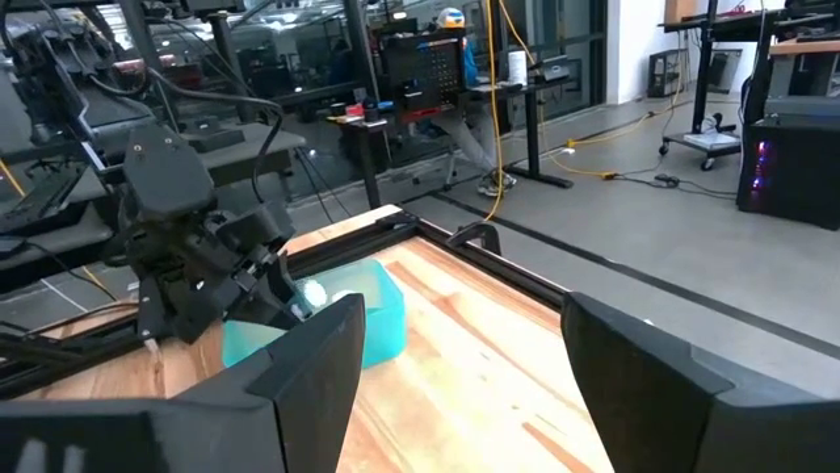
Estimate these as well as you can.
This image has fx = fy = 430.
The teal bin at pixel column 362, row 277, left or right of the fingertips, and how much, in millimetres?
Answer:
Measured sideways from the fingers, the position of the teal bin at pixel column 362, row 277 is 91 millimetres left.
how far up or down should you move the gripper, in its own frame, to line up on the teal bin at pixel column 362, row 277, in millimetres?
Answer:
The up/down move of the end effector in its own frame that lines it up with the teal bin at pixel column 362, row 277 is 170 millimetres down.
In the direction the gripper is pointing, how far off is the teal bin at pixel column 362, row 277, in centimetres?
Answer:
The approach depth from the fingertips to the teal bin at pixel column 362, row 277 is about 36.5 centimetres.
